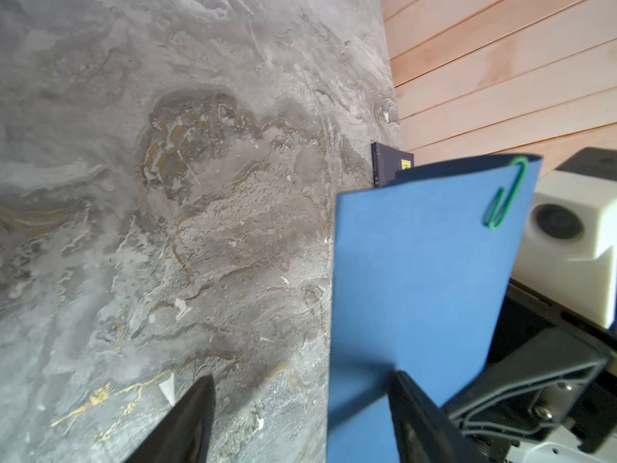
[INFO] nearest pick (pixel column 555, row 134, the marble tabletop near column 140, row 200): marble tabletop near column 140, row 200
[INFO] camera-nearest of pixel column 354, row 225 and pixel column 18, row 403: pixel column 354, row 225
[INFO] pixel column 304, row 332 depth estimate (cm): 26.5
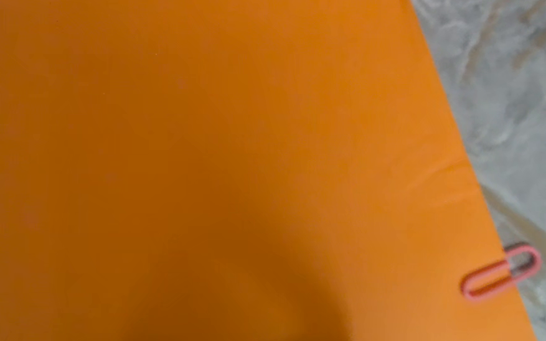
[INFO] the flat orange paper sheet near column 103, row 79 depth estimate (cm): 8.7
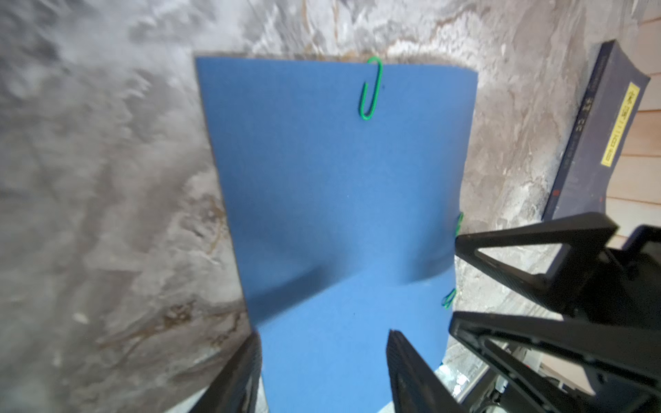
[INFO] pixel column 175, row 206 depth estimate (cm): 6.7
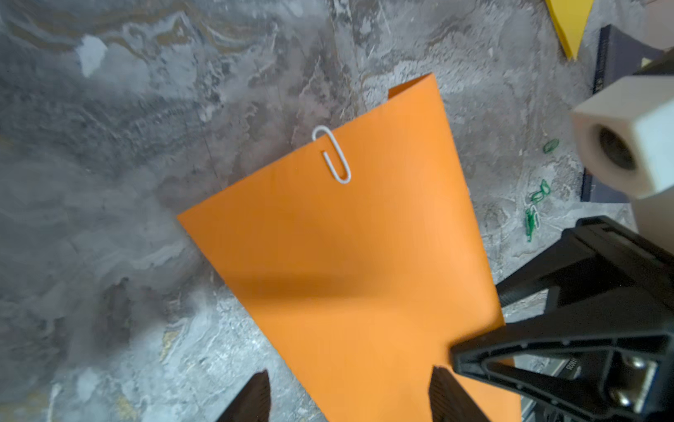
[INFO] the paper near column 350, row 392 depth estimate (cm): 13.3
